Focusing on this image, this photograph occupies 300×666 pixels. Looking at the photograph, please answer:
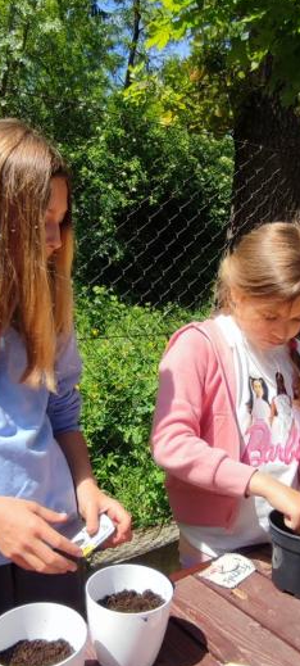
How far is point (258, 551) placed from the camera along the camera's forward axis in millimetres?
1570

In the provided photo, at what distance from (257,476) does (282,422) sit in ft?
1.04

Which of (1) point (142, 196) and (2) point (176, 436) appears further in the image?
(1) point (142, 196)

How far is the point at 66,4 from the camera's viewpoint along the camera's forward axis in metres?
13.4

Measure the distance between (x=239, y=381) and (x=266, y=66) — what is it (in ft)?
7.57

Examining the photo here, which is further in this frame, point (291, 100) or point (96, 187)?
point (96, 187)

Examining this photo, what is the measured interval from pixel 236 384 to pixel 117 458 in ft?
4.89

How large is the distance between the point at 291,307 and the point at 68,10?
13772 mm

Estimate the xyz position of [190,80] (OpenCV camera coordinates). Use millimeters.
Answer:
(271, -1694, 4182)

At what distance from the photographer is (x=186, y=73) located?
4.24 meters

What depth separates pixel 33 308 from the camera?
126 cm

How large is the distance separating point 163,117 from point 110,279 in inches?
112

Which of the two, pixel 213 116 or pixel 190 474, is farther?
pixel 213 116

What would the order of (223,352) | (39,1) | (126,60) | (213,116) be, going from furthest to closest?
(126,60)
(39,1)
(213,116)
(223,352)

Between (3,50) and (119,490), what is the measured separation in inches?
417

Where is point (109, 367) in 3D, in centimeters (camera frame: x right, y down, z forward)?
(-24, 21, 348)

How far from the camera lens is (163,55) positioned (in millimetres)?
11575

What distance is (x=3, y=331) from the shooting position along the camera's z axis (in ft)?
4.10

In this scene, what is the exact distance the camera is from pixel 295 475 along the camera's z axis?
1712mm

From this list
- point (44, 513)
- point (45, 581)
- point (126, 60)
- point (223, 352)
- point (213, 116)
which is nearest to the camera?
point (44, 513)

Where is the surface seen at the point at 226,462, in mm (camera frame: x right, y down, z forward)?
(194, 332, 1503)

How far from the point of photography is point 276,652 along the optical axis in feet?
3.68

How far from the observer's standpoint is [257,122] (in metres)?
3.70
